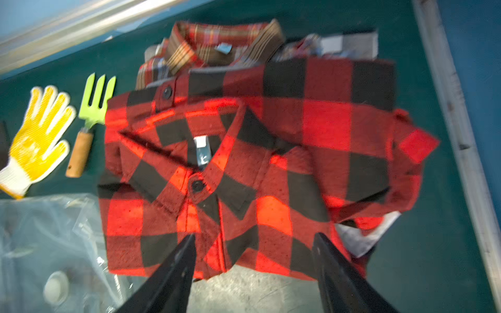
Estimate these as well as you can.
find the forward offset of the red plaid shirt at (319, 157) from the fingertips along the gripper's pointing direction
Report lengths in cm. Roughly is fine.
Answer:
Roughly 8 cm.
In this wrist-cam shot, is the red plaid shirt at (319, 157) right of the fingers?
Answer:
Yes.
